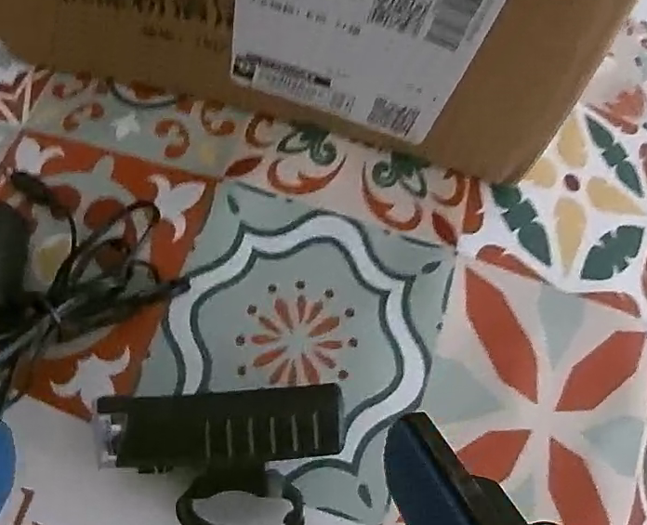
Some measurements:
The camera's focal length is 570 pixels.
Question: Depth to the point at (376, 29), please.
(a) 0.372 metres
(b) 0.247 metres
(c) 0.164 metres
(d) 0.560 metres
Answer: (c)

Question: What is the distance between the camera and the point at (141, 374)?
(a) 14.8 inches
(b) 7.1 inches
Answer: (b)

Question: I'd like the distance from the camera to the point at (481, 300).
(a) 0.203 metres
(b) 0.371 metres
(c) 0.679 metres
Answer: (a)

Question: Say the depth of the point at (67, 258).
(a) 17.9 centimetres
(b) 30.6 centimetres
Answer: (a)

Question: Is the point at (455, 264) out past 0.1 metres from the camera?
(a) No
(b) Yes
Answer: (b)

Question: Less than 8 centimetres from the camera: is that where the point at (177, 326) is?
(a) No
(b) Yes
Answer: (a)

